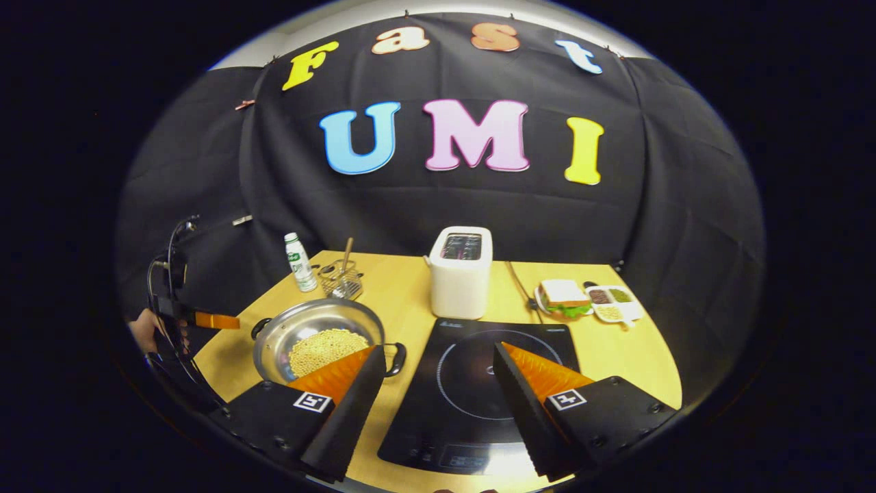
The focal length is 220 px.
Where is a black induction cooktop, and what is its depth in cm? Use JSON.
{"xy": [452, 413], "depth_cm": 23.1}
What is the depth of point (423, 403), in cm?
25.2
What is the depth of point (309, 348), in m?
0.347
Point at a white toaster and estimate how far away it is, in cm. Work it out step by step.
Location: (460, 257)
Edge pixels: (431, 271), (489, 273)
Apparent span = sqrt((489 - 431)^2 + (273 - 271)^2) = 58 px
Physical span: about 11.6 cm
Depth = focal length * physical span / apparent span = 220 * 11.6 / 58 = 44.0 cm
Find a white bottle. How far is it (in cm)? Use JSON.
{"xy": [299, 262], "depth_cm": 53.2}
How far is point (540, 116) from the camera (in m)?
0.608
